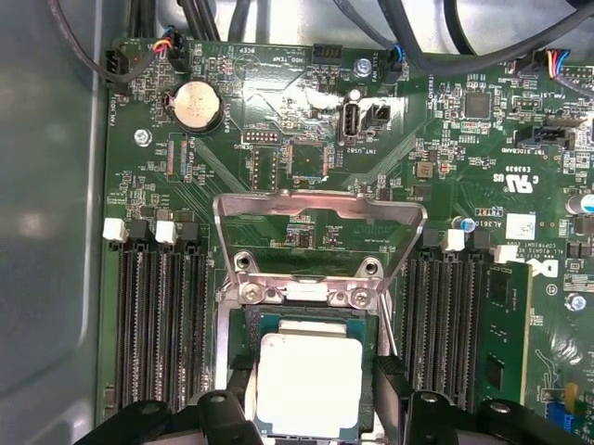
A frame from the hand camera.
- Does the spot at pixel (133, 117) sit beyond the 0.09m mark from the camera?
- yes
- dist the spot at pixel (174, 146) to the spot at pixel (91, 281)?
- around 0.069m
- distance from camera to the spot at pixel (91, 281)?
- around 0.158m
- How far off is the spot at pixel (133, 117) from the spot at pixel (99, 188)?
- around 0.035m
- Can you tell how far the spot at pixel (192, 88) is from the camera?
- around 0.157m
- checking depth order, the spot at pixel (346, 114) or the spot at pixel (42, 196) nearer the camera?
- the spot at pixel (42, 196)
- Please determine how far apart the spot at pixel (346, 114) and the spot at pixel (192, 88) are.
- around 0.067m
